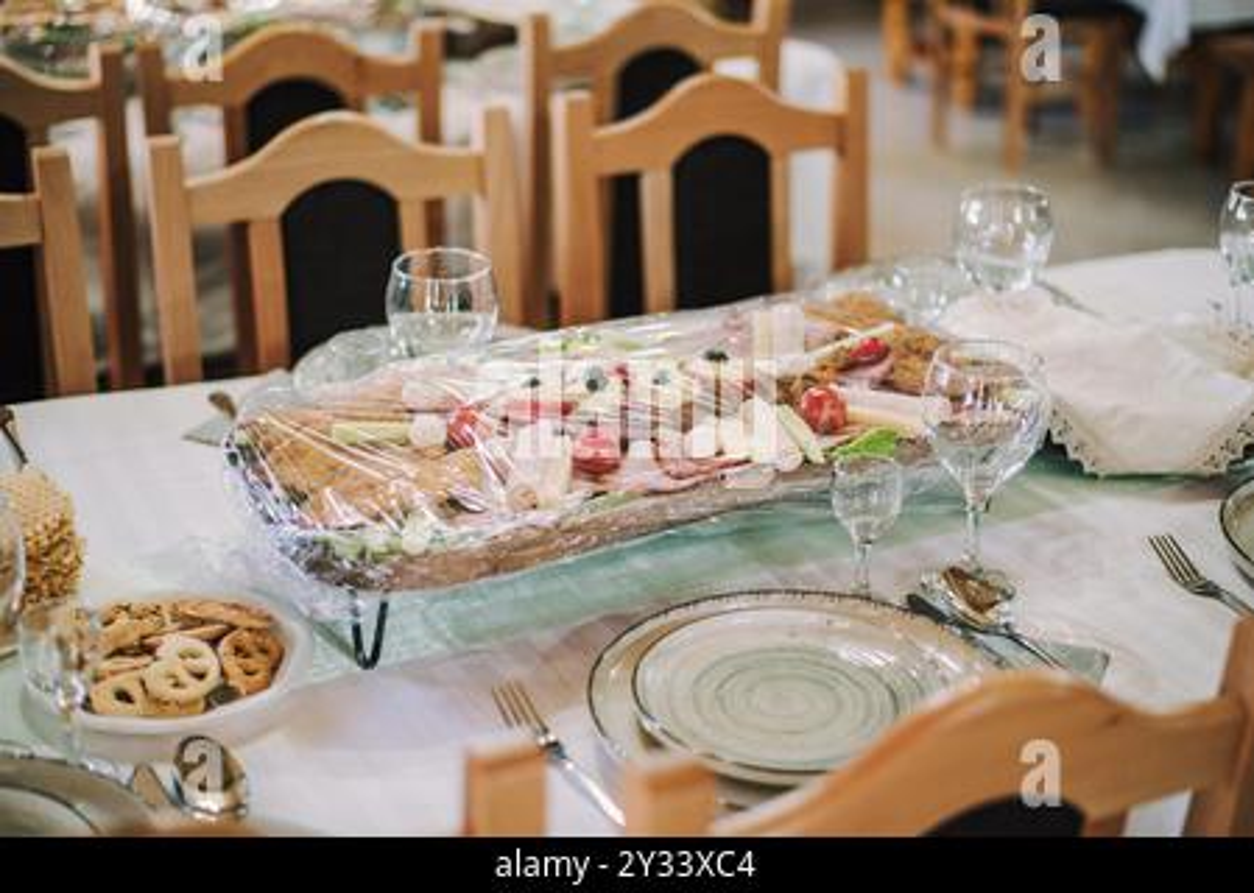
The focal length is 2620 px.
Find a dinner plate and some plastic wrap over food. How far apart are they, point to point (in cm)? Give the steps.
Dinner plate: at (747, 604), depth ≈ 179.4 cm
Plastic wrap over food: at (573, 439), depth ≈ 187.3 cm
Difference in the image plane ≈ 16.5 cm
Depth difference = 187.3 − 179.4 = 7.9 cm
Distance = √(difference in the image plane² + depth difference²) = √(16.5² + 7.9²) = 18.3 cm
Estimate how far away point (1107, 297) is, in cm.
241.2
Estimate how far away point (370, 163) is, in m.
2.38
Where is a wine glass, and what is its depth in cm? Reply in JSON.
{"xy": [984, 425], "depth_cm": 186.2}
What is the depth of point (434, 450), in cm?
186.9
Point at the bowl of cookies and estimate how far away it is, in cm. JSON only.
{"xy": [185, 671], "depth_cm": 171.2}
